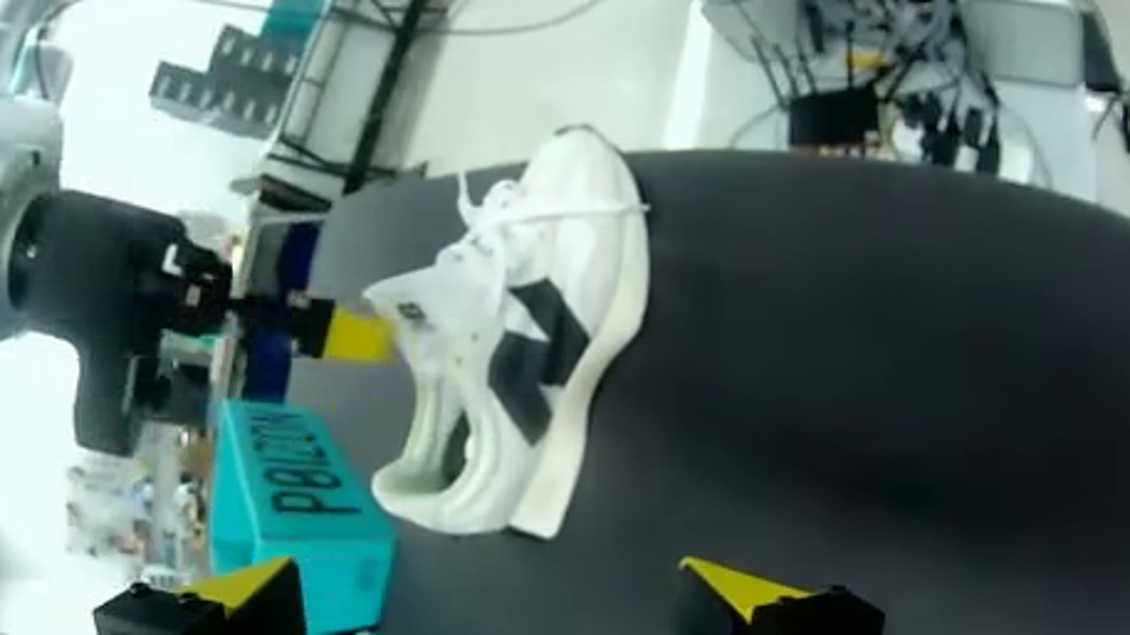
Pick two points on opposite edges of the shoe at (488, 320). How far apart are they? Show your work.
Real size ≈ 14.8 cm
Endpoints: (385, 279), (606, 367)
Size in the image = √((606 − 385)² + (367 − 279)²) = 238 px
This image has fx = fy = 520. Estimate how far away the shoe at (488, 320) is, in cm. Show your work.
Depth = focal length × real size ÷ size in the image = 520 × 14.8 ÷ 238 = 32.3 cm
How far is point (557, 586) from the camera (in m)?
0.349
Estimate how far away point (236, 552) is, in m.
0.821
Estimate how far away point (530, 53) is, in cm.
186.4
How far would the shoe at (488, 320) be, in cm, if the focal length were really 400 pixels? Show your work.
Depth = focal length × real size ÷ size in the image = 400 × 14.8 ÷ 238 = 24.9 cm
